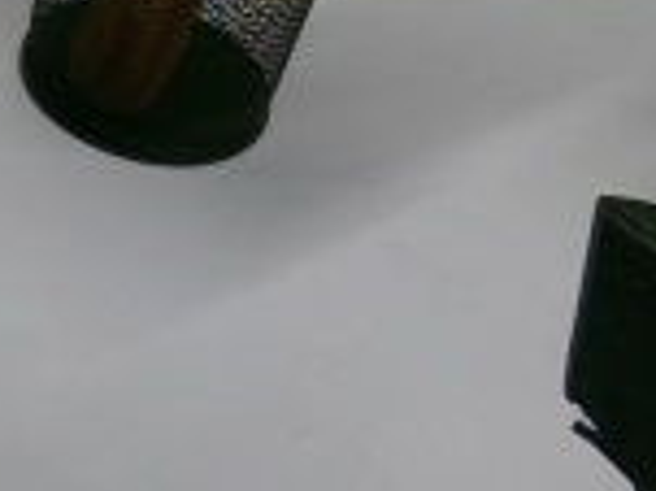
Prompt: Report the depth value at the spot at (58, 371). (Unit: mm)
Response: 213 millimeters, roughly.

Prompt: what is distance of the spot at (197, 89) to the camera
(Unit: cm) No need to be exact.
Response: The camera is 27 centimeters from the spot at (197, 89).

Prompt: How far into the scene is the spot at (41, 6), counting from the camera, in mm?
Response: Roughly 266 millimeters from the viewpoint.

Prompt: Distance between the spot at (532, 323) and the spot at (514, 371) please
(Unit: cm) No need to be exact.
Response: Roughly 2 centimeters.

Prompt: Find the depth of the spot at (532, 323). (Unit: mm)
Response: 290 millimeters, roughly.

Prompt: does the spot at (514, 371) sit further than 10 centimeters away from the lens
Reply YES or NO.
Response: YES

